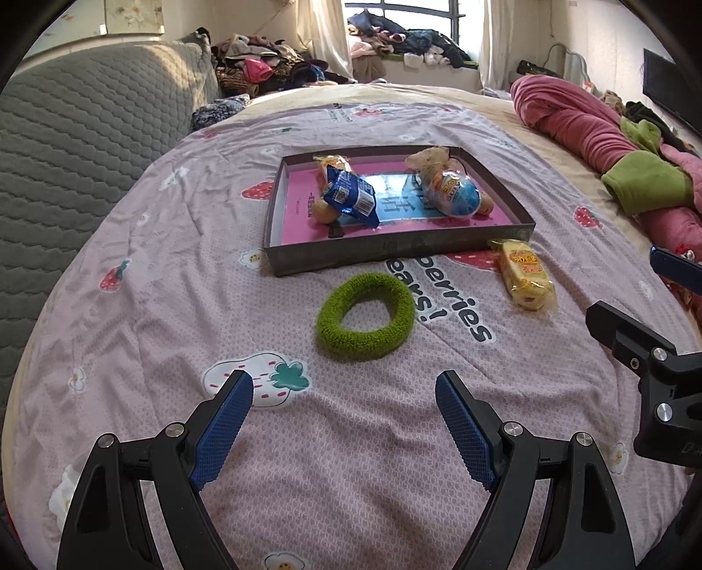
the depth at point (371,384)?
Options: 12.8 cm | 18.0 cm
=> 18.0 cm
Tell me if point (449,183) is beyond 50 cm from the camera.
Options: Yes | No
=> No
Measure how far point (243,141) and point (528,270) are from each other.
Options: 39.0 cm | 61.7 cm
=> 61.7 cm
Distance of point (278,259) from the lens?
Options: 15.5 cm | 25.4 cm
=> 25.4 cm
